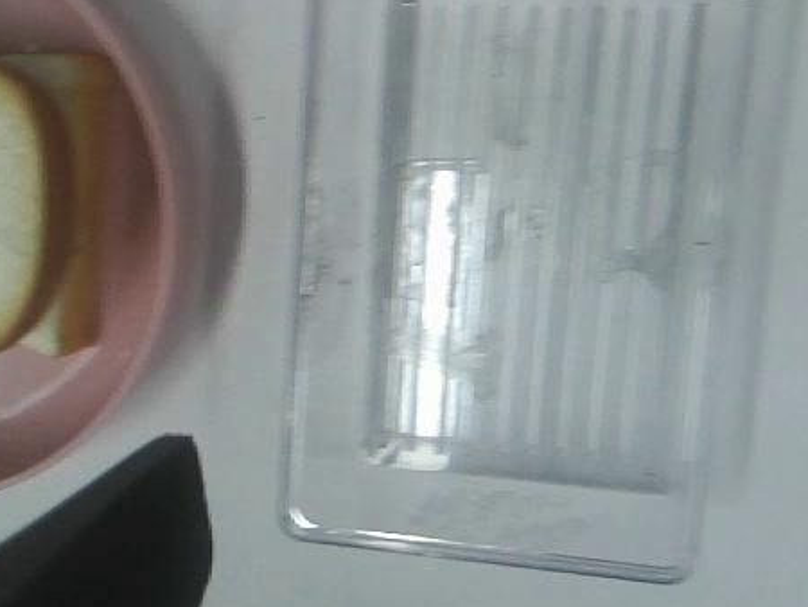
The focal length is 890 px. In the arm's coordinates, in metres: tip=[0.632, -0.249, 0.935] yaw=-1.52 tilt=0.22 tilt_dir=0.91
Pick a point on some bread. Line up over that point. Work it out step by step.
Bread: at (8, 162)
Spot straight below the gripper: (607, 220)
Gap right in the picture ≈ -0.200 m
Gap up in the picture ≈ 0.016 m
Picture right, in the arm's axes = (cos(yaw), sin(yaw)) = (cos(-1.52), sin(-1.52)) = (0.051, -0.999)
Picture up, in the arm's axes = (-sin(yaw), cos(yaw)) = (0.999, 0.051)
Move = gap right · picture right + gap up · picture up = -0.200 · (0.051, -0.999) + 0.016 · (0.999, 0.051) = (0.006, 0.201) m
New position = tip + move = (0.632, -0.249) + (0.006, 0.201) = (0.638, -0.048) m
Length of the move = √(0.006² + 0.201²) = 0.201 m
Lined up already (within 0.02 m)? 0.201 ≥ 0.02, so no
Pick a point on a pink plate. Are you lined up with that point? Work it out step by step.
Pink plate: at (24, 404)
Spot straight below the gripper: (607, 220)
Gap right in the picture ≈ -0.222 m
Gap up in the picture ≈ -0.081 m
Picture right, in the arm's axes = (cos(yaw), sin(yaw)) = (cos(-1.52), sin(-1.52)) = (0.051, -0.999)
Picture up, in the arm's axes = (-sin(yaw), cos(yaw)) = (0.999, 0.051)
Move = gap right · picture right + gap up · picture up = -0.222 · (0.051, -0.999) + (-0.081) · (0.999, 0.051) = (-0.092, 0.218) m
New position = tip + move = (0.632, -0.249) + (-0.092, 0.218) = (0.540, -0.031) m
Length of the move = √((-0.092)² + 0.218²) = 0.237 m
Lined up (within 0.02 m)? 0.237 ≥ 0.02, so no
